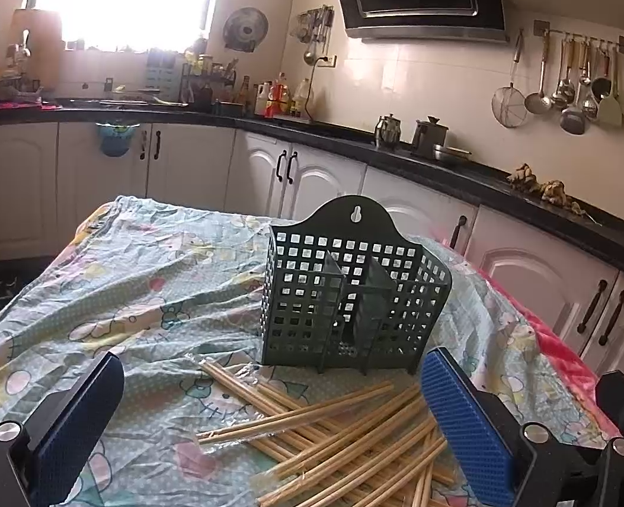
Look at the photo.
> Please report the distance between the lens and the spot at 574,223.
Around 24.8 inches.
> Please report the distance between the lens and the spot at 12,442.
Around 1.9 inches.
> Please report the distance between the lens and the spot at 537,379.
Around 15.6 inches.
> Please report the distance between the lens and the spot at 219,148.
Around 64.3 inches.
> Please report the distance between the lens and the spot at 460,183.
Around 33.4 inches.
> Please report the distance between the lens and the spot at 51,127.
Around 43.4 inches.
